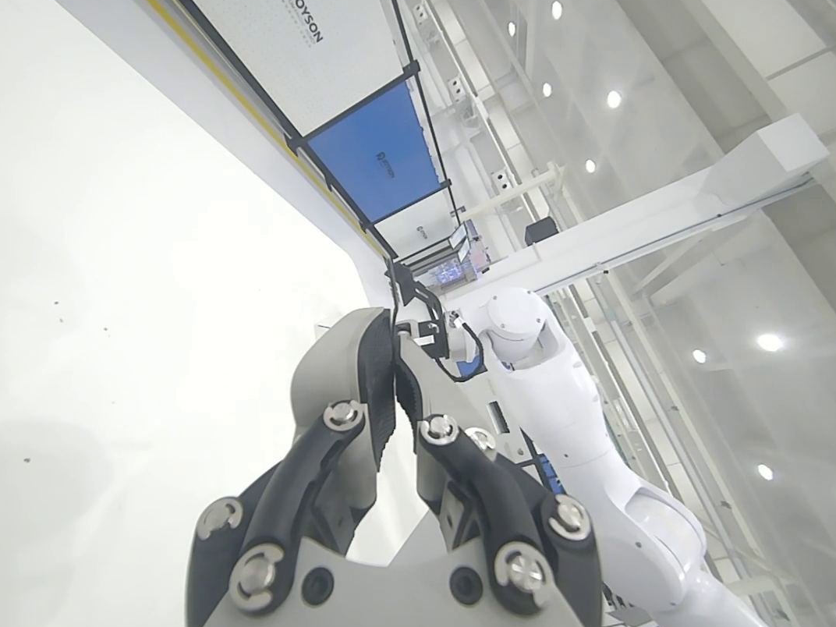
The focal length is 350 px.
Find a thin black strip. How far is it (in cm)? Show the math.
Pixel: (409, 71)
Edges: (306, 142), (418, 64)
Size in the image = √((418 − 306)² + (142 − 64)²) = 136 px
Real size ≈ 89.7 cm
Distance = focal length × real size ÷ size in the image = 350 × 89.7 ÷ 136 = 230.8 cm
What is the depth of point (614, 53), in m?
4.03
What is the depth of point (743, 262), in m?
3.68
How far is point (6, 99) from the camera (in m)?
0.22
